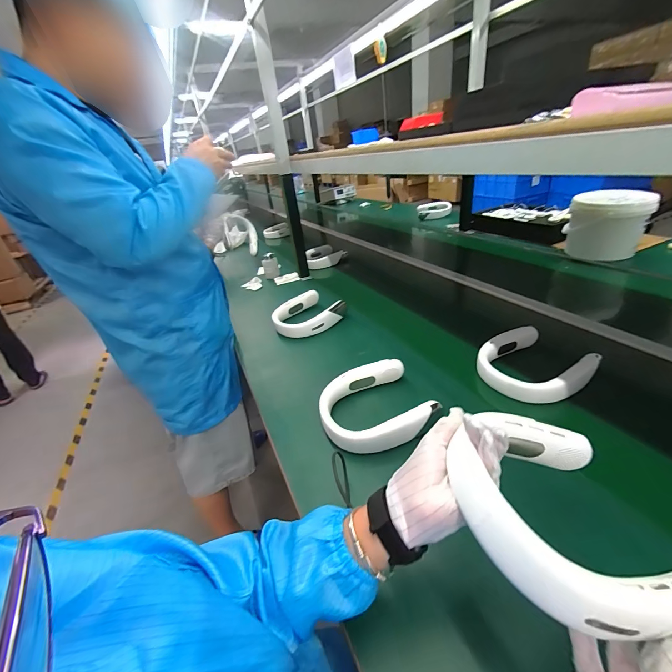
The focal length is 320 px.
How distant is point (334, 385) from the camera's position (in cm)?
64.2

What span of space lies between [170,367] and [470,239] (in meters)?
1.541

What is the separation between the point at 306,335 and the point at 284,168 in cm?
67.8

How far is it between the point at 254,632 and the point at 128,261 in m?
0.606

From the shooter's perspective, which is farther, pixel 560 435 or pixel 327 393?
pixel 327 393

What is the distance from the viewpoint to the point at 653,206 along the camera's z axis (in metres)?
1.018

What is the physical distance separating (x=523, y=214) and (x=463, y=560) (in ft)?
5.478

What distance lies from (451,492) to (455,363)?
0.493 metres

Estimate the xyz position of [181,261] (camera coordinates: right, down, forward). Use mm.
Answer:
(-356, -171, 737)

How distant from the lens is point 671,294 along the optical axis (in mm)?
1015

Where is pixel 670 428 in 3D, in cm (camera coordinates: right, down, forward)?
(127.3, 35.2, 121.7)

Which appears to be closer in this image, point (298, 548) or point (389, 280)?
point (298, 548)

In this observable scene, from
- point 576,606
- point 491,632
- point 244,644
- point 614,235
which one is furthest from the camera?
point 614,235

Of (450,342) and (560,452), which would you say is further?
(450,342)

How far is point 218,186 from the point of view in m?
0.753

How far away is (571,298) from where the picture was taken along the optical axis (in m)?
1.301

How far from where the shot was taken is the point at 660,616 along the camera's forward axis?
22.3 cm

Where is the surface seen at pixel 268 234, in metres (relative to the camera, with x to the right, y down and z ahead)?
(-0.470, -0.707, 2.226)

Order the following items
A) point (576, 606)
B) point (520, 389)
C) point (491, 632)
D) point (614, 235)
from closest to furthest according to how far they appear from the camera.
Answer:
point (576, 606) → point (491, 632) → point (520, 389) → point (614, 235)

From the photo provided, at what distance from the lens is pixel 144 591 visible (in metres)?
0.208

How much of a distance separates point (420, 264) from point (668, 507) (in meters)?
1.109

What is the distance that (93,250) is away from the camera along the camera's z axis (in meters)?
0.592

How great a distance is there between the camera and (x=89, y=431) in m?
1.924
